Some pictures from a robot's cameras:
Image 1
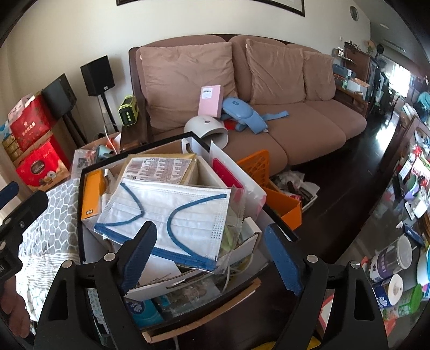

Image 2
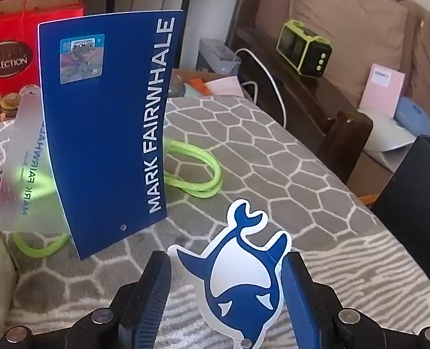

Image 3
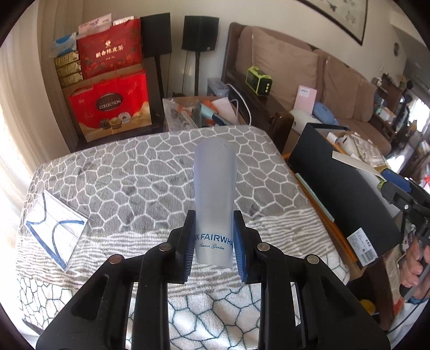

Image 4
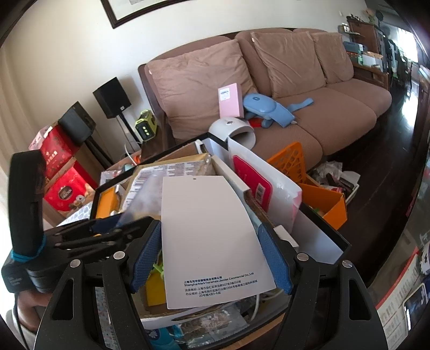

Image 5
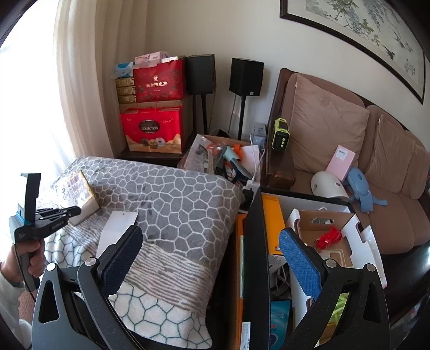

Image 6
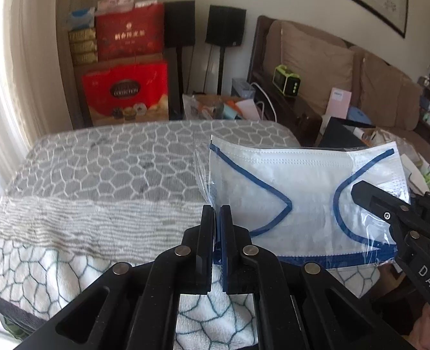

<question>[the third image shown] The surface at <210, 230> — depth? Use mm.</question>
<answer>110 mm</answer>
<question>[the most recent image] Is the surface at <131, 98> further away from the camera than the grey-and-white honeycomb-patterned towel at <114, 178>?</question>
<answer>yes</answer>
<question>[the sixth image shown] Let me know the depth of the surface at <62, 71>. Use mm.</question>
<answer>465 mm</answer>
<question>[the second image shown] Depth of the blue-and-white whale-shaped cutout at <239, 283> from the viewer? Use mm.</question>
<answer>124 mm</answer>
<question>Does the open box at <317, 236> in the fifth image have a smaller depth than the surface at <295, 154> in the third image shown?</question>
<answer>yes</answer>
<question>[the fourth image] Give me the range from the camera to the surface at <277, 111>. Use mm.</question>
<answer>648 mm</answer>
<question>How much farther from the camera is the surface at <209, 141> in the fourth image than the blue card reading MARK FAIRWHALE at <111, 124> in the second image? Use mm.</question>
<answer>206 mm</answer>
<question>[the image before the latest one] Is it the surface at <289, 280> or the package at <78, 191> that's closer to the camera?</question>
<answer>the surface at <289, 280></answer>
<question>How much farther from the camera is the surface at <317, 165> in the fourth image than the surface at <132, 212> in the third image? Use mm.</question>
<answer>479 mm</answer>
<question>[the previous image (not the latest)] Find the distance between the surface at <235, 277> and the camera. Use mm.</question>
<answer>297 mm</answer>
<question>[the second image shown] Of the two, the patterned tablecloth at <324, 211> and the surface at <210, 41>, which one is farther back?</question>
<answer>the surface at <210, 41></answer>
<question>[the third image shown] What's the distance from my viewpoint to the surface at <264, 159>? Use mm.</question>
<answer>319 mm</answer>
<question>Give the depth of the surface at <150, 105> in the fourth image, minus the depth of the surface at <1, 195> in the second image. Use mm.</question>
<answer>923 mm</answer>
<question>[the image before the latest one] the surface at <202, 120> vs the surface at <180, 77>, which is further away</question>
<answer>the surface at <202, 120></answer>
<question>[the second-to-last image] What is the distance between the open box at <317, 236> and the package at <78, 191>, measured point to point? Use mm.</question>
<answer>571 mm</answer>
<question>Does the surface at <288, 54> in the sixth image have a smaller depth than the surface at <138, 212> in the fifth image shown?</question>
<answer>no</answer>
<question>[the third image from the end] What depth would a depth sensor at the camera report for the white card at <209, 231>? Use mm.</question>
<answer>123 mm</answer>
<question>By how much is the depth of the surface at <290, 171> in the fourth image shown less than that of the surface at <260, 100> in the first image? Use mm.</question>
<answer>451 mm</answer>
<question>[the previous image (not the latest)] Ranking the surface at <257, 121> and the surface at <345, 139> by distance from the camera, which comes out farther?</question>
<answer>the surface at <257, 121></answer>
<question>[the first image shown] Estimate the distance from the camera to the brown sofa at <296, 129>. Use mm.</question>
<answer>808 mm</answer>
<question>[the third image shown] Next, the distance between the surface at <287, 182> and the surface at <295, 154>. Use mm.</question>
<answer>122 mm</answer>
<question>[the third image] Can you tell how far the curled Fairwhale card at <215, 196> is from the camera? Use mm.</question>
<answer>120 mm</answer>
